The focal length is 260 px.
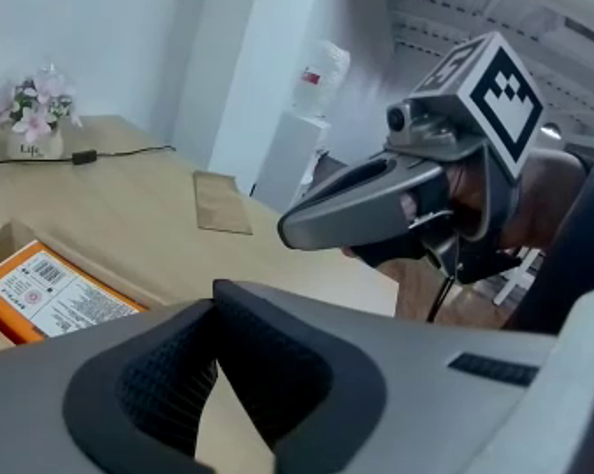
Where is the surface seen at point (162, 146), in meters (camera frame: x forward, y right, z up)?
(0.670, -0.386, 0.253)

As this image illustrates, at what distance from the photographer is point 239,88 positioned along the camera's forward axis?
95.4 centimetres

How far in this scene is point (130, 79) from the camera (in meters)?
0.69

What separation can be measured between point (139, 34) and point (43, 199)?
70.5 centimetres

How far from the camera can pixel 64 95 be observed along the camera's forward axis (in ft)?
1.07

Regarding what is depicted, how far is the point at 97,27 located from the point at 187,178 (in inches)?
22.60

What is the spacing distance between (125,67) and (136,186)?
55.2 cm

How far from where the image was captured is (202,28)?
2.662 ft

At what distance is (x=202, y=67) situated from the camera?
0.89 m

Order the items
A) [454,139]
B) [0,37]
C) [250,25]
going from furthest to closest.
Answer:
[250,25], [0,37], [454,139]

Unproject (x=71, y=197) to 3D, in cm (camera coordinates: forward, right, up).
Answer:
(36.0, -39.5, 4.7)

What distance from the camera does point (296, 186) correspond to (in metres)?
1.72

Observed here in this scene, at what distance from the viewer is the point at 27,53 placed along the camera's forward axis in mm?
332

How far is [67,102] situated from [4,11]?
358mm

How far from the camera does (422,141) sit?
0.17 metres

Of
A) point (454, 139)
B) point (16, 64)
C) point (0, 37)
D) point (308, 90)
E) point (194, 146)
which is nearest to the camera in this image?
point (454, 139)

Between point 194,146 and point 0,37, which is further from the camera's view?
point 194,146

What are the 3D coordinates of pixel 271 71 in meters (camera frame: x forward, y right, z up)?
(1.056, -0.082, 0.748)

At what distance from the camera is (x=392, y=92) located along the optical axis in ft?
14.23

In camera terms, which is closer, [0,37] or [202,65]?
[0,37]

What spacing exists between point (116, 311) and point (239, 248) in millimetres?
288

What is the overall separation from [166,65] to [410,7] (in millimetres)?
4309

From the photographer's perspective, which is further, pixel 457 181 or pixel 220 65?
pixel 220 65
